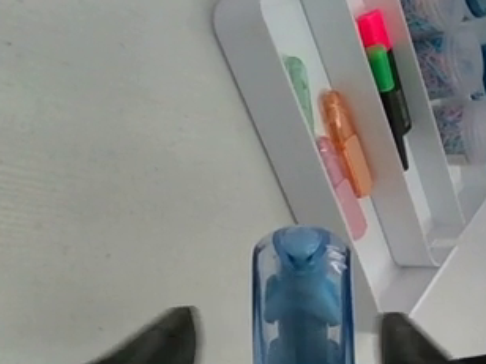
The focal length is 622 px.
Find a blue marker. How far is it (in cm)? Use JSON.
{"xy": [306, 295], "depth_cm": 13.4}
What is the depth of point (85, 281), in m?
0.32
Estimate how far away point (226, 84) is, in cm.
39.6
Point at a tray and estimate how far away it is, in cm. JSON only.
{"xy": [240, 29], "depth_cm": 37.6}
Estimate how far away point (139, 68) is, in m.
0.35
